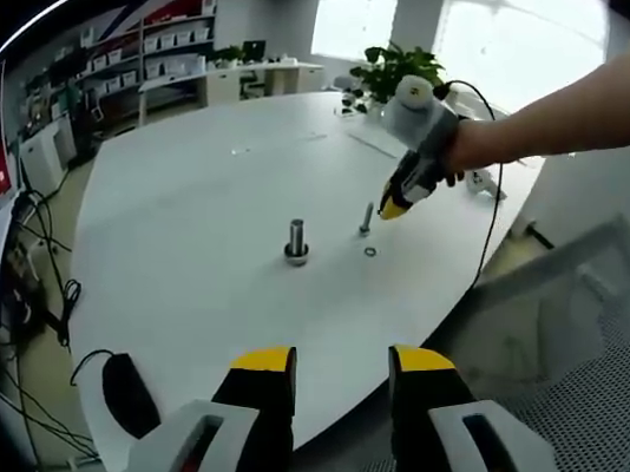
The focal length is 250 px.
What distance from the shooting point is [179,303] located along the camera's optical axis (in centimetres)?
29.5

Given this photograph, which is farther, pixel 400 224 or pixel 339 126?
pixel 339 126

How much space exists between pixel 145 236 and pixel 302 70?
3332 mm

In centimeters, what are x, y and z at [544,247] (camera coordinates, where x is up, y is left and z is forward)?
(-11.1, -229.9, 172.7)

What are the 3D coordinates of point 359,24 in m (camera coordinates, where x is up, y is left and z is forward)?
(3.140, -0.560, 2.671)

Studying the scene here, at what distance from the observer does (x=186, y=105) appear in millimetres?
3870

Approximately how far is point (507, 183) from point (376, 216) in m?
0.625

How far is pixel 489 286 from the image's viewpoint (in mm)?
323

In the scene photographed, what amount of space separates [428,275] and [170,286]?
389 millimetres

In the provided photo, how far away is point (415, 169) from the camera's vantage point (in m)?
0.278

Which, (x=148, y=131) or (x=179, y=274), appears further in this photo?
(x=148, y=131)

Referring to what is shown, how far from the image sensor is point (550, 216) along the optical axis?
5.289 ft

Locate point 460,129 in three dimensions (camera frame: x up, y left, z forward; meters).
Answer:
(0.122, -0.161, 0.228)

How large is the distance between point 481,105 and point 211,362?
290.0cm

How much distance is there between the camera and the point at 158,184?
0.495 metres

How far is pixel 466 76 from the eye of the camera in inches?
75.40

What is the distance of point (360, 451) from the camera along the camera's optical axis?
18.6 centimetres

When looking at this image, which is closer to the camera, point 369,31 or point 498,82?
point 498,82

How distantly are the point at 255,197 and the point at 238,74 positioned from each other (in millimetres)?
2924

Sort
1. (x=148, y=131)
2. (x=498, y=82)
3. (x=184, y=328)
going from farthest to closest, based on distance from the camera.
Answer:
(x=498, y=82), (x=148, y=131), (x=184, y=328)

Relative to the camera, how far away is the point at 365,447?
0.190 meters

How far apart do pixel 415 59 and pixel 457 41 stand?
79.00 inches

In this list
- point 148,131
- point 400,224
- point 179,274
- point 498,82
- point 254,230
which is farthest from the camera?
point 498,82
